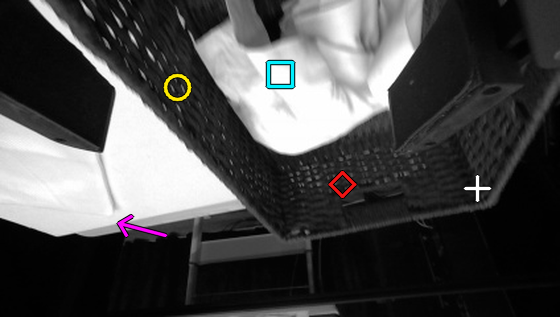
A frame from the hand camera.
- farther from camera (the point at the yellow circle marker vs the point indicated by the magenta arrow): point indicated by the magenta arrow
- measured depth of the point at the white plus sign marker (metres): 0.339
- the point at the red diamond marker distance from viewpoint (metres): 0.400
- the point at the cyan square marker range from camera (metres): 0.184
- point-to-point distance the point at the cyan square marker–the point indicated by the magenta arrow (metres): 0.603
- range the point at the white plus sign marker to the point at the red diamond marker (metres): 0.160
